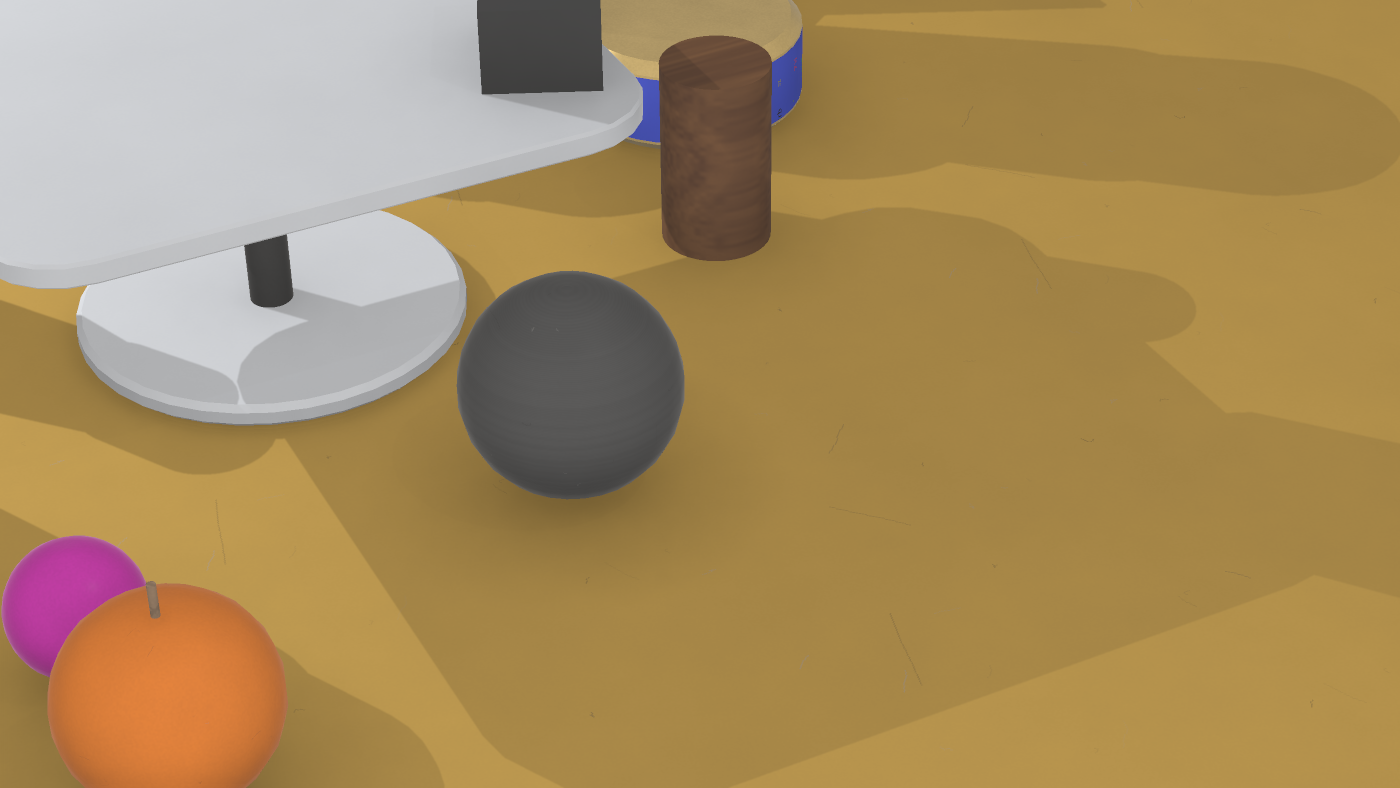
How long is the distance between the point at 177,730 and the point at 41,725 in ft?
0.26

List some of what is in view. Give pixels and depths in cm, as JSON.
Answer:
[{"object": "ball", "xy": [570, 385], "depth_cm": 81.0}]

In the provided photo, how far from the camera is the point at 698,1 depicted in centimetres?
103.8

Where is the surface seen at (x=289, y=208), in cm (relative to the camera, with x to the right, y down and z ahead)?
(-11.6, -5.2, 81.0)

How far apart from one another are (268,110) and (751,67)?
0.548ft

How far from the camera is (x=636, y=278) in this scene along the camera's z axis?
0.95 meters

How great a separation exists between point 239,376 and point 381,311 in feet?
0.18

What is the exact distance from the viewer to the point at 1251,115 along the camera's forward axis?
103.8cm

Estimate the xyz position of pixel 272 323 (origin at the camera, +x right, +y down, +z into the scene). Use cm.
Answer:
(-13.7, -2.3, 91.8)

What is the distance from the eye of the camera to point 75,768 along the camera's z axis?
72.2cm

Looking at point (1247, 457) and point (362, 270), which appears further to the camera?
point (362, 270)

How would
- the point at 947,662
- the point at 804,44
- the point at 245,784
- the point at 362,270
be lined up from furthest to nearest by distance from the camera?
the point at 804,44, the point at 362,270, the point at 947,662, the point at 245,784

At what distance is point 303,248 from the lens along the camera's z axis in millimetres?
954

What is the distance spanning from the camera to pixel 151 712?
70.8cm

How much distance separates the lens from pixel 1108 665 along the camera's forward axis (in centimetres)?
79.0

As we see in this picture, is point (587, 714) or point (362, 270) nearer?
point (587, 714)

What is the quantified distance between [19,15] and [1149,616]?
1.311 feet

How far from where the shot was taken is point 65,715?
2.355ft
